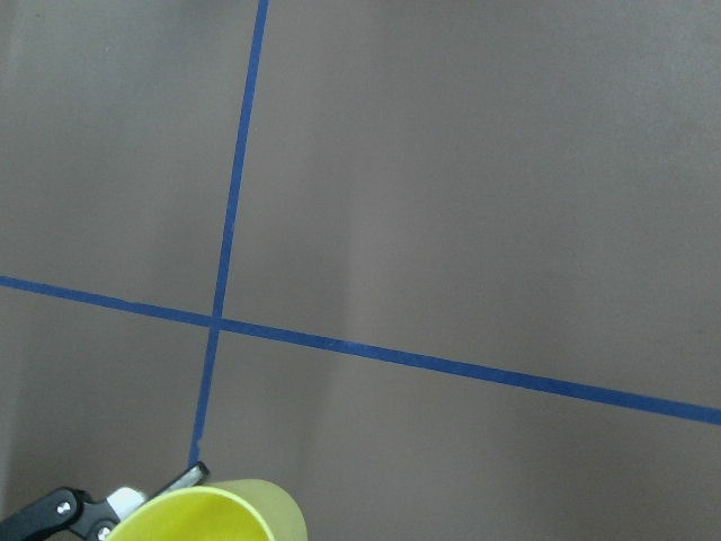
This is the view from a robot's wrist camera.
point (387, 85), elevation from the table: 0 in
